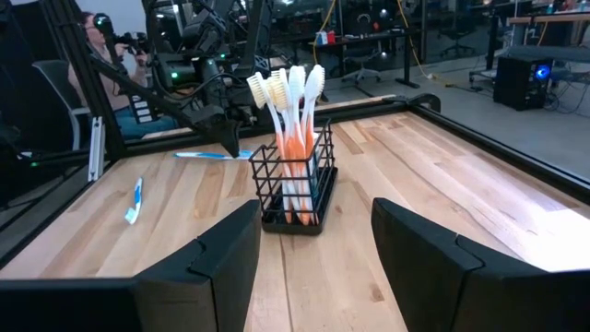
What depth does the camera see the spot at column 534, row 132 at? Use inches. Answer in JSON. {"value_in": 91.4}
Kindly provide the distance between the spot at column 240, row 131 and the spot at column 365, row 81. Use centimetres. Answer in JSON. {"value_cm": 435.4}
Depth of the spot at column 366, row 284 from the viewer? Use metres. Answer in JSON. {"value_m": 0.285}
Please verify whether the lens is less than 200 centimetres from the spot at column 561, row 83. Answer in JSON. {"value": false}
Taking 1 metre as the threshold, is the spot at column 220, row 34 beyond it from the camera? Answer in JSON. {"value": false}
